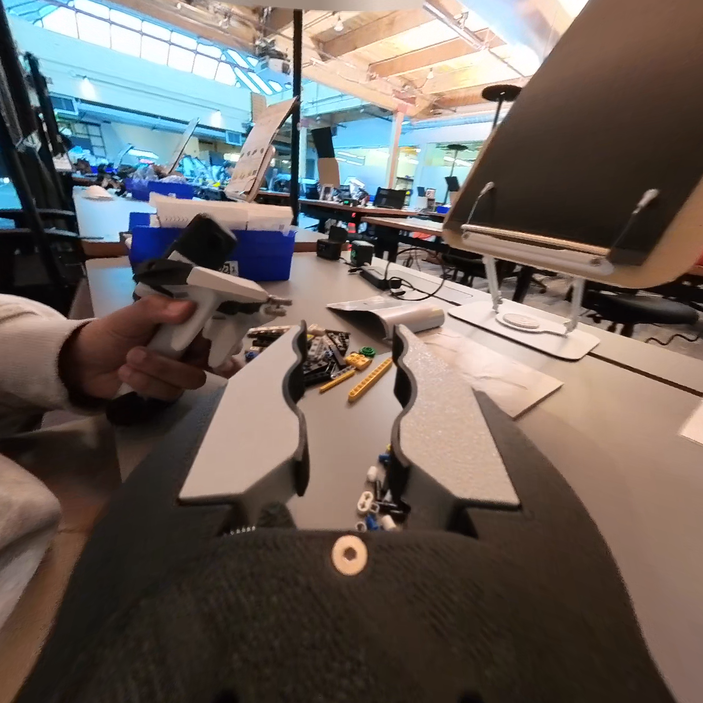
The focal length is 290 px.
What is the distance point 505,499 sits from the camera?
6.2 cm

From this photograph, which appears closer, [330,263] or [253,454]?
[253,454]

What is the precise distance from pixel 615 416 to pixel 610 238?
0.708ft

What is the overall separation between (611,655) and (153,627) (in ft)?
0.215

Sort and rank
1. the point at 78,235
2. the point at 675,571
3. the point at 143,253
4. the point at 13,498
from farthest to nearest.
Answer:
the point at 78,235 > the point at 143,253 > the point at 675,571 > the point at 13,498

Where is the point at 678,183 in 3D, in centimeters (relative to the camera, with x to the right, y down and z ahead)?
(36.8, -18.9, 33.2)

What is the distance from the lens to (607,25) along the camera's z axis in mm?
439

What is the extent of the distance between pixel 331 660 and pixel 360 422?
0.233m

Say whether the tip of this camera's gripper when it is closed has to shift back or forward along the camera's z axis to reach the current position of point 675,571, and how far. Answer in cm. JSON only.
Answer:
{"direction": "forward", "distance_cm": 2.7}

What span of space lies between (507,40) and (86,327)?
496.0 centimetres

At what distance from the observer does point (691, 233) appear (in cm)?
32.0

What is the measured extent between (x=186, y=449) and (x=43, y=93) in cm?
256.9

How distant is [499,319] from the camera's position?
54.2 cm

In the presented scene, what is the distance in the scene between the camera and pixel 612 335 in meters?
0.548

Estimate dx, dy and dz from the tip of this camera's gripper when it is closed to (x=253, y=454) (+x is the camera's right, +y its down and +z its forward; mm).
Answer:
(-24, 39, -81)

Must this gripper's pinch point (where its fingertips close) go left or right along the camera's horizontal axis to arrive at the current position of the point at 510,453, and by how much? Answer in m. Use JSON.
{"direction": "right", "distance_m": 0.039}

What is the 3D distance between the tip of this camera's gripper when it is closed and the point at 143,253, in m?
0.494

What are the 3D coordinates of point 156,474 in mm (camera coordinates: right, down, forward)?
(-44, 28, 67)

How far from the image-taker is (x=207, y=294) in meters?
0.201

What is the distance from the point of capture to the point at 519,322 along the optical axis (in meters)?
0.527

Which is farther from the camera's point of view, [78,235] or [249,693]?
[78,235]

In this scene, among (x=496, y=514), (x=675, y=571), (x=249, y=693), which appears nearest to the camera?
(x=249, y=693)

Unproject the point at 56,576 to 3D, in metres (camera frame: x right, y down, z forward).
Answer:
(-0.160, 0.122, 0.160)

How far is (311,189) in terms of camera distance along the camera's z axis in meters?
4.981

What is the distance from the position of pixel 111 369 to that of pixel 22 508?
0.358 ft

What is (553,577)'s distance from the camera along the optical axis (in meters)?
0.051

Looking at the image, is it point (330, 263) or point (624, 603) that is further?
point (330, 263)
